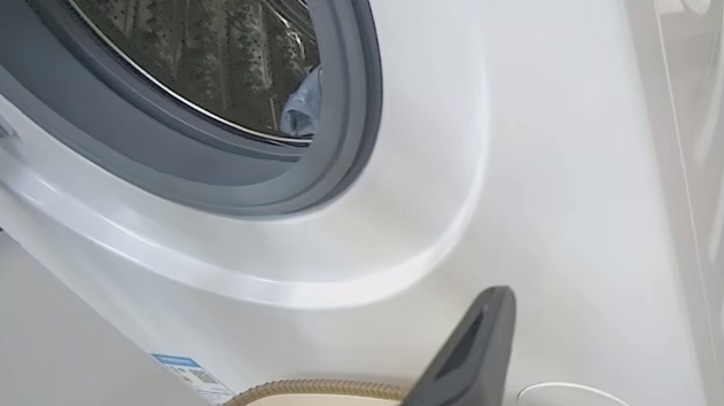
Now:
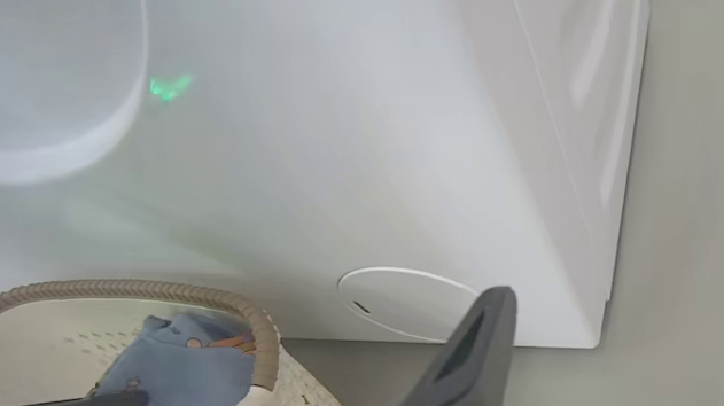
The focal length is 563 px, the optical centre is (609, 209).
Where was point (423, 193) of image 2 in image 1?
[613, 331]
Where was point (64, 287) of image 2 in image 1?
[306, 383]
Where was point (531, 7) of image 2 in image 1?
[696, 206]
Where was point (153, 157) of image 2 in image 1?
[425, 297]
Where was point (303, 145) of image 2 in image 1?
[539, 295]
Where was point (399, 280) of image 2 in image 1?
[570, 393]
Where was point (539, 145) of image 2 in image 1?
[697, 299]
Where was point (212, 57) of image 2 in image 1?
[502, 242]
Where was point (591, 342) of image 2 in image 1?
out of view
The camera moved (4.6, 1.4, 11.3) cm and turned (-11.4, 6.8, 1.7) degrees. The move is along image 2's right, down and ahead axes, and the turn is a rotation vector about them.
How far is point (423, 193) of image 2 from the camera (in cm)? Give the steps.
Match in image 1: (613, 331)
Lens distortion: small
Without the rotation = (613, 331) rotated by (11.4, -6.8, -1.7) degrees = (548, 218)
Disparity in x = 548 - 423 = 125 px
Pixels from centre = 548 - 609 = -61 px
Depth = (focal length × move right - pixels from centre × move ahead) / disparity = (563 × 4.6 - (-61) × 11.3) / 125 = (2589.8 - (-689.3)) / 125 = 3279.1 / 125 = 26.2 cm
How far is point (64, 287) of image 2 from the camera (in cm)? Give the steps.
Match in image 1: (306, 383)
Lens distortion: too large to triangulate
Depth by eye ≈ 36.2 cm
